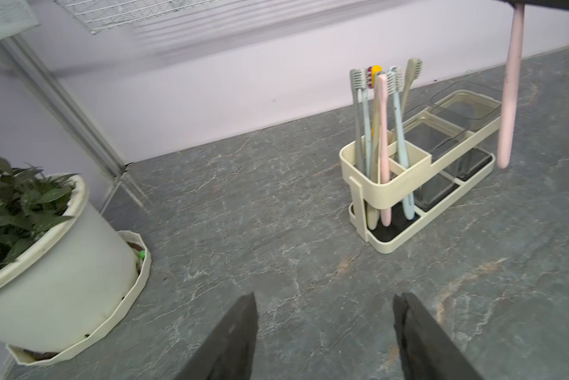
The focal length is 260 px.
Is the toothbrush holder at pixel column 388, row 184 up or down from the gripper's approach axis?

It's down in the gripper's frame.

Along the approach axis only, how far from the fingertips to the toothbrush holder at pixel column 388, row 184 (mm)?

Around 165 mm to go.

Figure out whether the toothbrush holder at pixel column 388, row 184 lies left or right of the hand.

For the toothbrush holder at pixel column 388, row 184, it's right.

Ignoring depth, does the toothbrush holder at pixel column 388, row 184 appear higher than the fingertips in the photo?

Yes.

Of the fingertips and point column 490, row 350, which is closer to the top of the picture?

The fingertips are closer to the top edge than point column 490, row 350.

